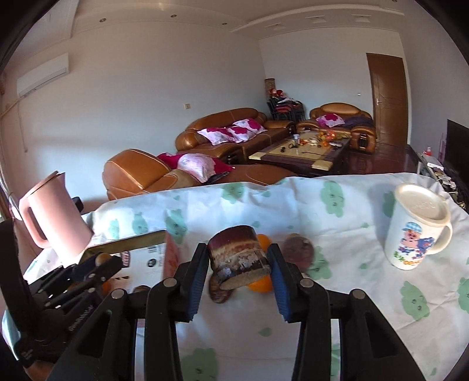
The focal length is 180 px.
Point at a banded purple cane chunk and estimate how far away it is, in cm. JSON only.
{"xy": [239, 258], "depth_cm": 10.6}
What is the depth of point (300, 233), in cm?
27.7
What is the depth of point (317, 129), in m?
2.870
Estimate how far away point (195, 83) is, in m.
2.527
